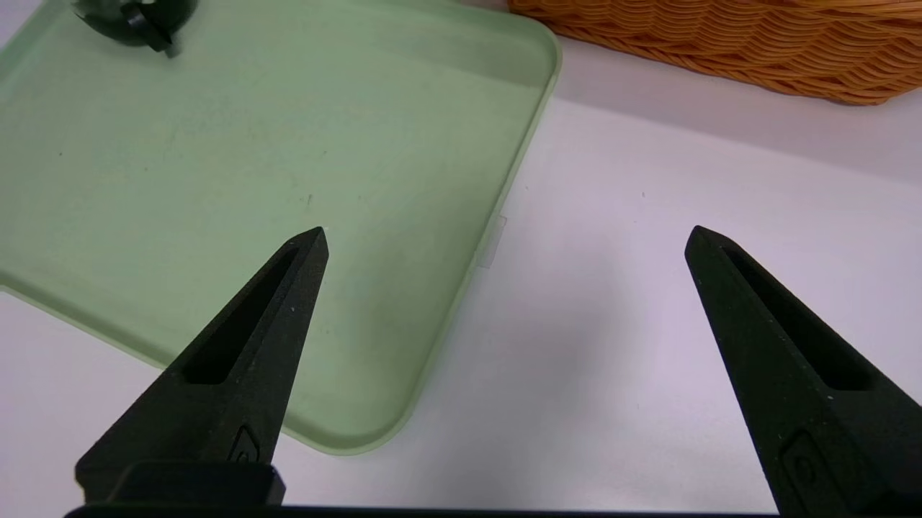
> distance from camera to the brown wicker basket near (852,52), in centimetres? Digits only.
21.2
